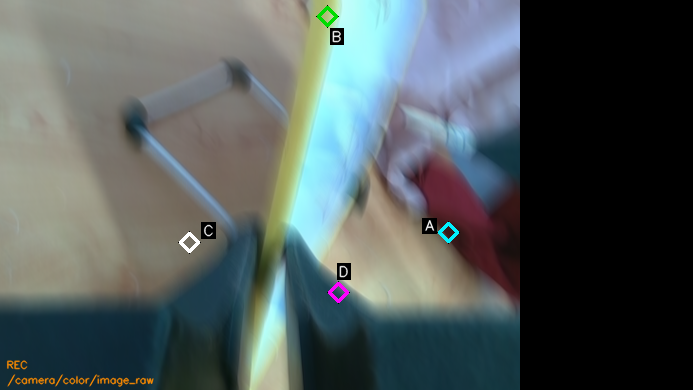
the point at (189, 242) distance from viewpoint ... 9.8 in
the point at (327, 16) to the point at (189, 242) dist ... 7.0 in
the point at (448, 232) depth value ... 21.2 in
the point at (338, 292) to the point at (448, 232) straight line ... 20.0 in
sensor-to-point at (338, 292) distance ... 3.5 in
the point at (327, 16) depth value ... 3.9 in
